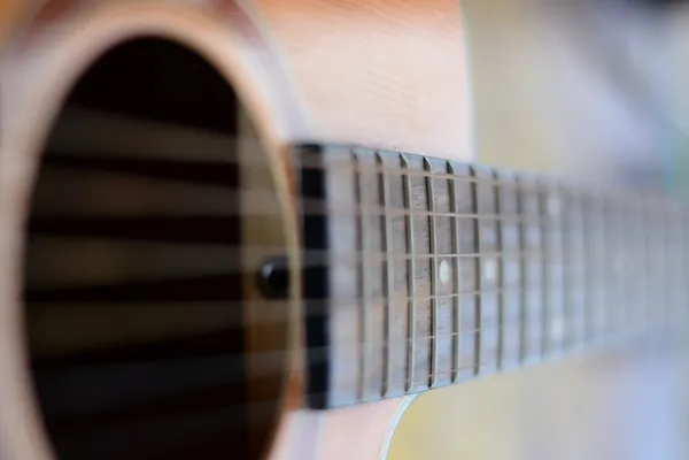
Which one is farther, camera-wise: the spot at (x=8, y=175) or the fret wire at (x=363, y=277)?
the fret wire at (x=363, y=277)
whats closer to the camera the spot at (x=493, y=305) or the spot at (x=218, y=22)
the spot at (x=218, y=22)
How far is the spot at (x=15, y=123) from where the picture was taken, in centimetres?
21.7 cm
